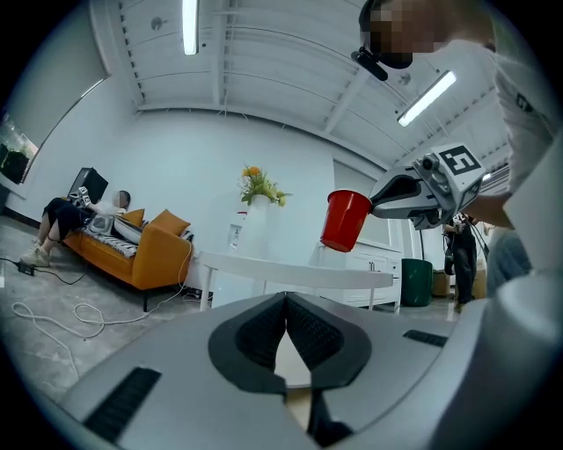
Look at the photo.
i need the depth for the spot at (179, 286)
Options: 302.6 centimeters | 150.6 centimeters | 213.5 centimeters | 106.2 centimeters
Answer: 106.2 centimeters
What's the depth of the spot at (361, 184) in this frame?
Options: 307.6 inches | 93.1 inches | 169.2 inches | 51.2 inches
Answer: 93.1 inches
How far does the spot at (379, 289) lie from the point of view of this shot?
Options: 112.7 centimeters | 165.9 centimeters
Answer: 112.7 centimeters
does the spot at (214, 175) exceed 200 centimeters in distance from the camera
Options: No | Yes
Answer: No
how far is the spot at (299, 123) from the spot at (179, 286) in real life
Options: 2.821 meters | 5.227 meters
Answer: 2.821 meters
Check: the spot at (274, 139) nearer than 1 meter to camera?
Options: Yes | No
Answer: No
